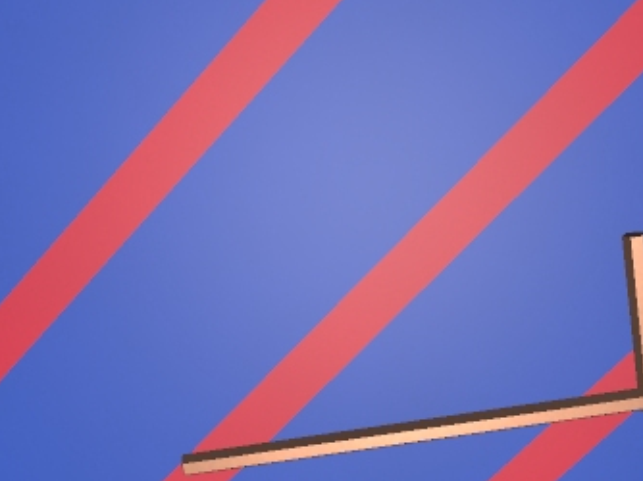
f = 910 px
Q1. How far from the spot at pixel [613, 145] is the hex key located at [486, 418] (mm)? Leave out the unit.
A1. 50

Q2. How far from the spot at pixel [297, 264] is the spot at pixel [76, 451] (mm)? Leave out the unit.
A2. 54

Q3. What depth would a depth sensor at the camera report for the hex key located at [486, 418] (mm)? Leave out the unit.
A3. 154

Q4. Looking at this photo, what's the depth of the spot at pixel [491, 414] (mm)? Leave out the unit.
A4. 154

